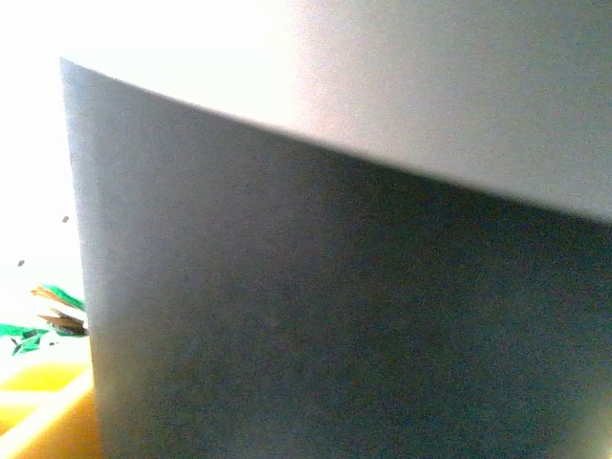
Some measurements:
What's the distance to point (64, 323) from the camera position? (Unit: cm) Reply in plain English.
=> The distance between the lens and point (64, 323) is 28.4 cm.
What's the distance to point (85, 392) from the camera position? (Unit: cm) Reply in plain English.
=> The distance between the lens and point (85, 392) is 6.2 cm.
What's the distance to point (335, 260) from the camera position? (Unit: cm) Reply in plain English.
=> The distance between the lens and point (335, 260) is 4.6 cm.
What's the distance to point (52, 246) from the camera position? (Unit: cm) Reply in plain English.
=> The distance between the lens and point (52, 246) is 32.0 cm.
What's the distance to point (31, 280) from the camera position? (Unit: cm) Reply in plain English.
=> The distance between the lens and point (31, 280) is 30.1 cm.
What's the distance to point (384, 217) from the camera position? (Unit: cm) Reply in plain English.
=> The distance between the lens and point (384, 217) is 4.3 cm.
